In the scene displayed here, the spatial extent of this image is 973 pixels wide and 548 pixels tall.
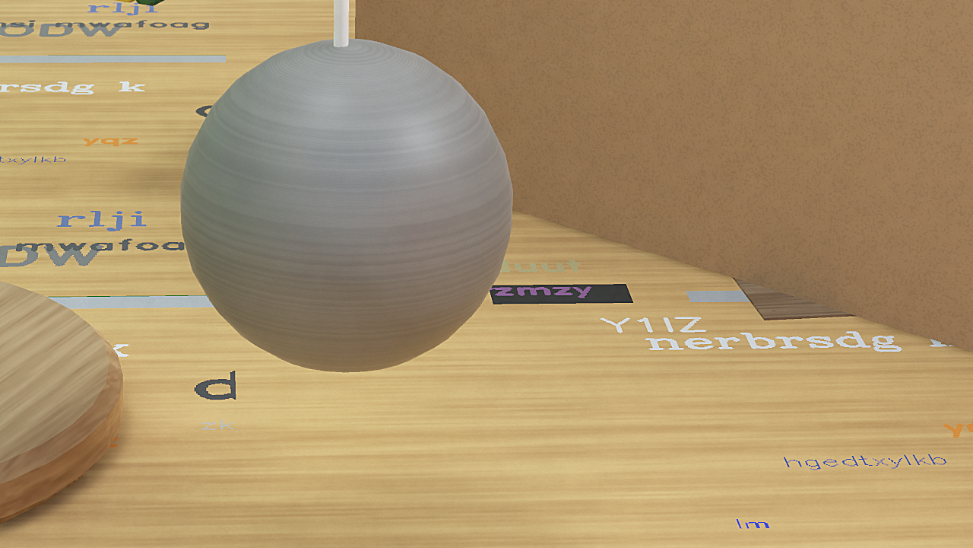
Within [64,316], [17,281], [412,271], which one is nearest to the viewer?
[412,271]

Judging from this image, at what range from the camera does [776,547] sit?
55.9 centimetres

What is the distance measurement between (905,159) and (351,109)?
0.204m

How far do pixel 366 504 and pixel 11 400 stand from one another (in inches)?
3.27

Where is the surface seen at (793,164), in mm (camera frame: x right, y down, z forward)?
(79, -28, 678)

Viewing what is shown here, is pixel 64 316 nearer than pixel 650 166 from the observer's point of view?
Yes

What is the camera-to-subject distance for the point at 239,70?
0.858m

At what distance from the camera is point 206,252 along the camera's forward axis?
1.672 feet

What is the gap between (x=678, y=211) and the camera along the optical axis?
0.706 meters

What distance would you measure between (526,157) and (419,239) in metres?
0.239

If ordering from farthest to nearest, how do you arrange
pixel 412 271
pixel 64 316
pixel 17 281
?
pixel 17 281, pixel 64 316, pixel 412 271

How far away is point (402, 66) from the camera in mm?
511

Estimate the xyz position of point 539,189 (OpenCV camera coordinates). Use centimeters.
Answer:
(1.5, -2.4, 73.5)

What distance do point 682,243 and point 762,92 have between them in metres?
0.052

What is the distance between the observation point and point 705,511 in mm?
574

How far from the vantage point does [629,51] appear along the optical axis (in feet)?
2.303

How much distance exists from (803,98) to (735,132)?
24 mm

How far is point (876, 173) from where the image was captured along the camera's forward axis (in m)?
0.663

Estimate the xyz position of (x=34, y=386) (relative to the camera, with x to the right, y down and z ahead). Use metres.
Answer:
(-0.102, 0.025, 0.591)

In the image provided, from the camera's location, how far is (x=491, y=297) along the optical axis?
684 mm

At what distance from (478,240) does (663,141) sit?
0.664 ft

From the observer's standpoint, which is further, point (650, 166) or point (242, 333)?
point (650, 166)
